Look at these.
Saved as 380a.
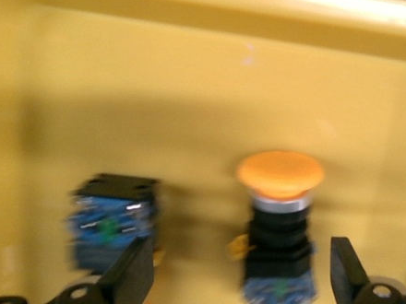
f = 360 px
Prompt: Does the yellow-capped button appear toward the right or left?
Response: right

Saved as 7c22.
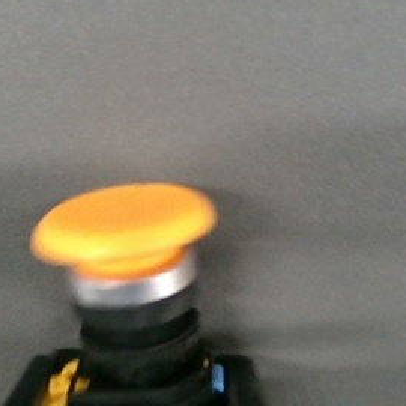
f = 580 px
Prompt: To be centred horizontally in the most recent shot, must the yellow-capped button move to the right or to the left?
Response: right

